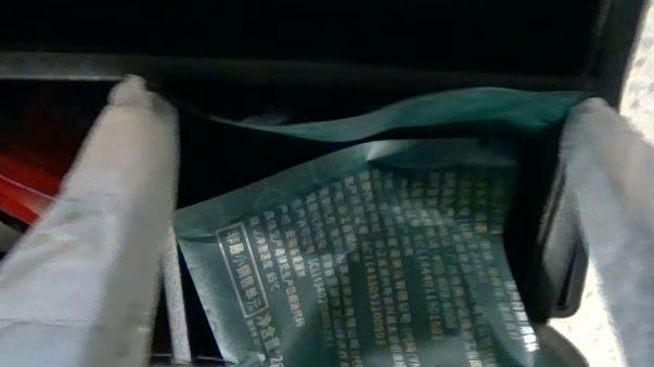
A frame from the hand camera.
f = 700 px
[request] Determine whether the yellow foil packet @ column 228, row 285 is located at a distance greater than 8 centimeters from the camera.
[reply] The camera can't see the yellow foil packet from here.
